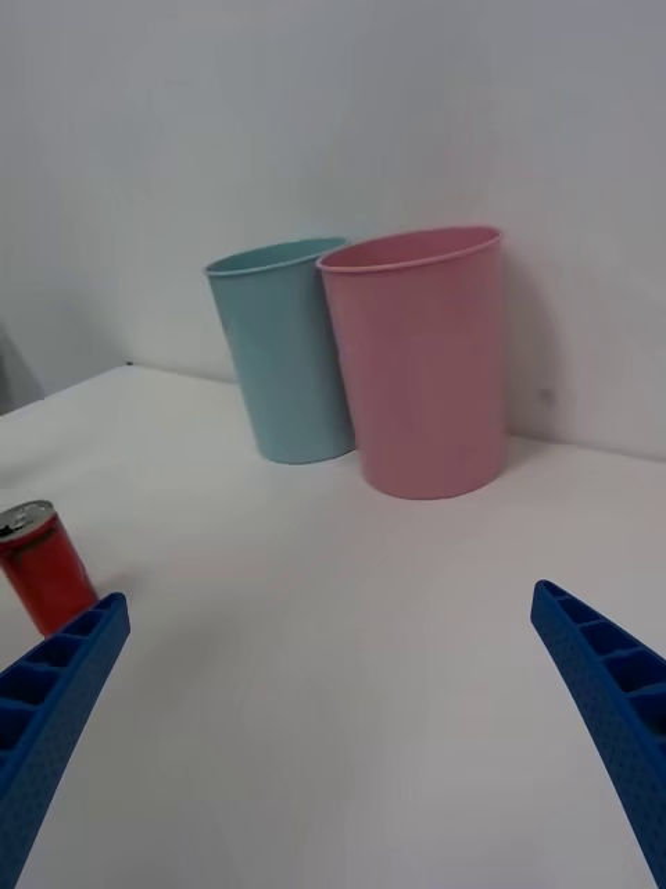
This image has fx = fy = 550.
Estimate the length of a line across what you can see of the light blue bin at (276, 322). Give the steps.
Actual span ~ 26.7 cm
Opposite edges: (273, 244), (304, 462)
Apparent span = sqrt((304 - 273)**2 + (462 - 244)**2) = 220 px
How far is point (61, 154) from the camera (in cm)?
95.8
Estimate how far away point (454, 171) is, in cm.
51.9
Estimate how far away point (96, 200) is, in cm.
95.1
